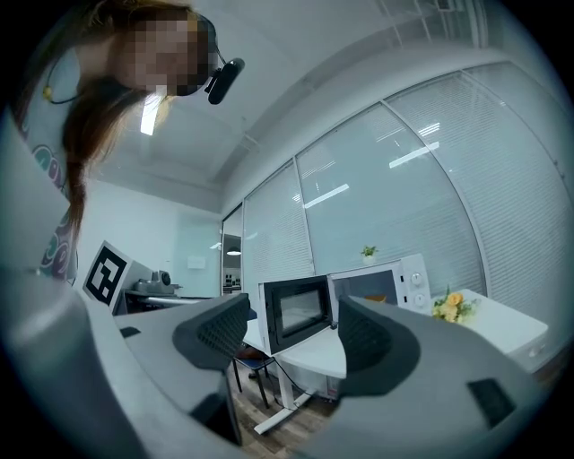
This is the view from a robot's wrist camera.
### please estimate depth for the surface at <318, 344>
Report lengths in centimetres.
It's about 38.5 cm away.

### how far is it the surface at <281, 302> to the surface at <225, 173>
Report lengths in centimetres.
Somewhere around 321.0 cm.

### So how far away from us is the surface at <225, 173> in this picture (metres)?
Around 2.842 m.

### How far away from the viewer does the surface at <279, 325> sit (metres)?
Around 0.381 m.

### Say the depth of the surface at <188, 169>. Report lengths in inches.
About 97.7 in from the camera.

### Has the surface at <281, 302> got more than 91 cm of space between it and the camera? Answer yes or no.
No

